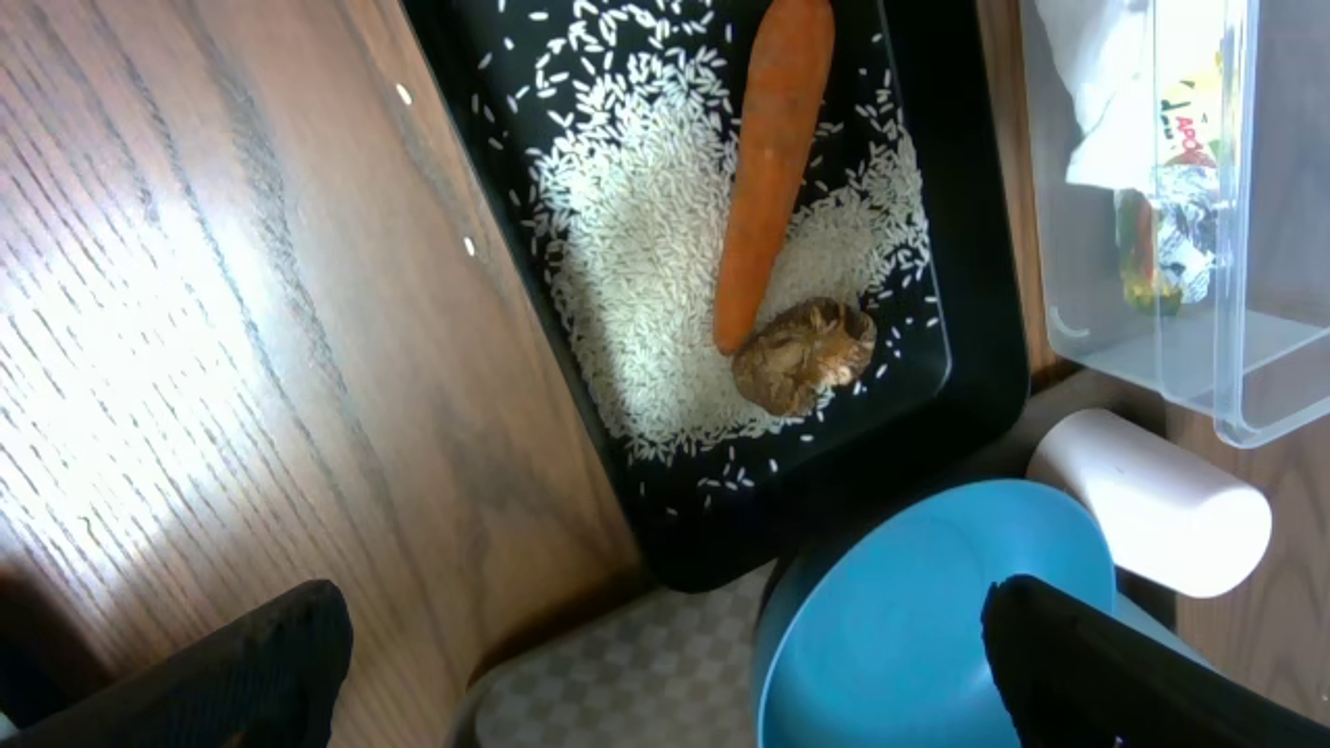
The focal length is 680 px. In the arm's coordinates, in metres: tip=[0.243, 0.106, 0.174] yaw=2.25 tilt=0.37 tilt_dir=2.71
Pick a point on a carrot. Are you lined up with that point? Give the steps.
Carrot: at (796, 34)
Spot straight below the gripper: (513, 332)
Gap right in the image ≈ 0.100 m
Gap up in the image ≈ 0.106 m
Image right, in the arm's axes = (cos(yaw), sin(yaw)) = (cos(2.25), sin(2.25)) = (-0.628, 0.778)
Image up, in the arm's axes = (-sin(yaw), cos(yaw)) = (-0.778, -0.628)
Move = gap right × image right + gap up × image up = 0.100 × (-0.628, 0.778) + 0.106 × (-0.778, -0.628) = (-0.145, 0.011) m
Target = tip + move = (0.243, 0.106) + (-0.145, 0.011) = (0.098, 0.117) m
Distance to move = √((-0.145)² + 0.011²) = 0.145 m
Lined up (within 0.02 m)? 0.145 ≥ 0.02, so no
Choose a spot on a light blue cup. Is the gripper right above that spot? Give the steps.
Light blue cup: at (869, 663)
Spot straight below the gripper: (513, 332)
Gap right in the image ≈ 0.181 m
Gap up in the image ≈ -0.200 m
Image right, in the arm's axes = (cos(yaw), sin(yaw)) = (cos(2.25), sin(2.25)) = (-0.628, 0.778)
Image up, in the arm's axes = (-sin(yaw), cos(yaw)) = (-0.778, -0.628)
Move = gap right × image right + gap up × image up = 0.181 × (-0.628, 0.778) + (-0.200) × (-0.778, -0.628) = (0.042, 0.266) m
Target = tip + move = (0.243, 0.106) + (0.042, 0.266) = (0.285, 0.372) m
Distance to move = √(0.042² + 0.266²) = 0.269 m
Lined up (within 0.02 m)? 0.269 ≥ 0.02, so no
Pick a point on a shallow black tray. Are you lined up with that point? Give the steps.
Shallow black tray: at (948, 397)
Spot straight below the gripper: (513, 332)
Gap right in the image ≈ 0.205 m
Gap up in the image ≈ -0.045 m
Image right, in the arm's axes = (cos(yaw), sin(yaw)) = (cos(2.25), sin(2.25)) = (-0.628, 0.778)
Image up, in the arm's axes = (-sin(yaw), cos(yaw)) = (-0.778, -0.628)
Move = gap right × image right + gap up × image up = 0.205 × (-0.628, 0.778) + (-0.045) × (-0.778, -0.628) = (-0.094, 0.188) m
Target = tip + move = (0.243, 0.106) + (-0.094, 0.188) = (0.149, 0.294) m
Distance to move = √((-0.094)² + 0.188²) = 0.210 m
Lined up (within 0.02 m)? 0.210 ≥ 0.02, so no
